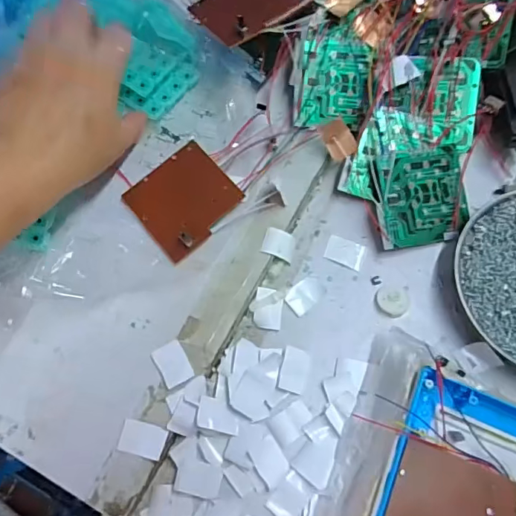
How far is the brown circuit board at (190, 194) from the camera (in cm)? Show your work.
Edge pixels: (146, 231), (221, 169)
Real size ~ 7.4 cm
Size in the image = sqrt((221 - 146)**2 + (231 - 169)**2) = 97 px
Focal length ~ 480 px
Depth = focal length * real size / size in the image = 480 * 7.4 / 97 = 36.6 cm
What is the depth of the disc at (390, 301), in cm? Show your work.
Edge pixels: (374, 301), (409, 301)
Real size ~ 2.5 cm
Size in the image = 409 - 374 = 35 px
Depth = focal length * real size / size in the image = 480 * 2.5 / 35 = 34.3 cm
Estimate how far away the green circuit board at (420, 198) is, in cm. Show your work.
Edge pixels: (413, 152), (428, 244)
Real size ~ 7.0 cm
Size in the image = sqrt((428 - 413)**2 + (244 - 152)**2) = 93 px
Depth = focal length * real size / size in the image = 480 * 7.0 / 93 = 36.1 cm
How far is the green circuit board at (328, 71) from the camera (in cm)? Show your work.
Edge pixels: (346, 25), (347, 124)
Real size ~ 8.0 cm
Size in the image = sqrt((347 - 346)**2 + (124 - 25)**2) = 99 px
Depth = focal length * real size / size in the image = 480 * 8.0 / 99 = 38.8 cm
